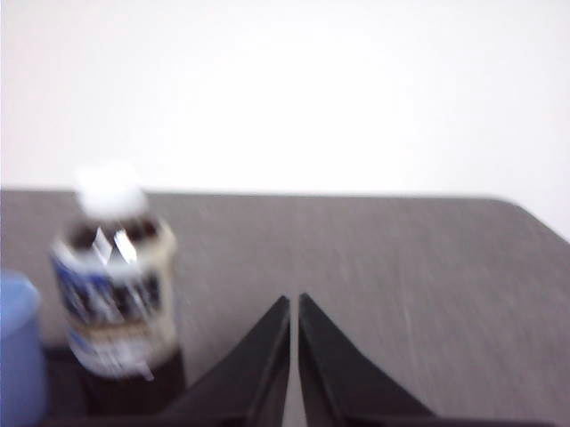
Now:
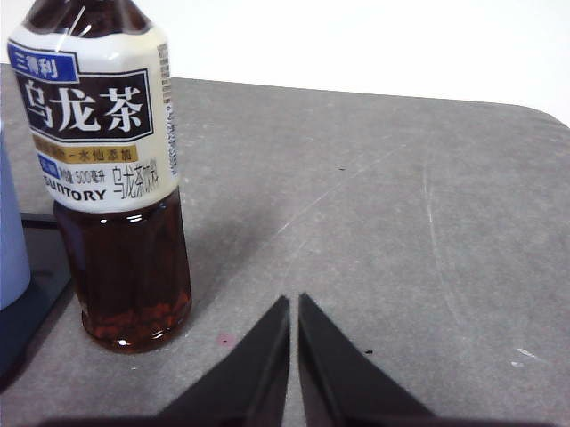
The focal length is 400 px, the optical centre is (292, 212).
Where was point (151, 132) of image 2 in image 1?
[161, 312]
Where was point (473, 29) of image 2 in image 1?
[438, 139]
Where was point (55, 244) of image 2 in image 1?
[73, 379]
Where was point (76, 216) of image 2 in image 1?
[100, 381]
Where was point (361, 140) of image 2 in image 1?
[345, 247]
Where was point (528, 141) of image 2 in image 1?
[498, 237]
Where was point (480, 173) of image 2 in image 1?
[454, 275]
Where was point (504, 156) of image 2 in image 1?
[476, 254]
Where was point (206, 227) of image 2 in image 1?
[205, 351]
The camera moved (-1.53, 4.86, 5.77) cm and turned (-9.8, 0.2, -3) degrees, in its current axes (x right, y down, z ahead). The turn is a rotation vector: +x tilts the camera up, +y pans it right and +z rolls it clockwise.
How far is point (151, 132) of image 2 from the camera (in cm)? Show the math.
Same point in image 1: (161, 312)
Lens distortion: small
Corrected for the turn = (161, 312) rotated by (9.8, -0.2, 3) degrees = (160, 235)
Disparity in y = 235 - 132 = 103 px
Pixels from centre = 235 - 212 = 23 px
Depth = (focal length * move down - pixels from centre * move ahead) / disparity = (400 * 4.86 - 23 * 5.77) / 103 = (1944 - 132.71) / 103 = 1811.29 / 103 = 17.6 cm
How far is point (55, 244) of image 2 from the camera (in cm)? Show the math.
Same point in image 1: (73, 379)
Lens distortion: small
Corrected for the turn = (73, 379) rotated by (9.8, -0.2, 3) degrees = (76, 293)
Disparity in y = 293 - 244 = 49 px
Pixels from centre = 293 - 212 = 81 px
Depth = (focal length * move down - pixels from centre * move ahead) / disparity = (400 * 4.86 - 81 * 5.77) / 49 = (1944 - 467.37) / 49 = 1476.63 / 49 = 30.1 cm
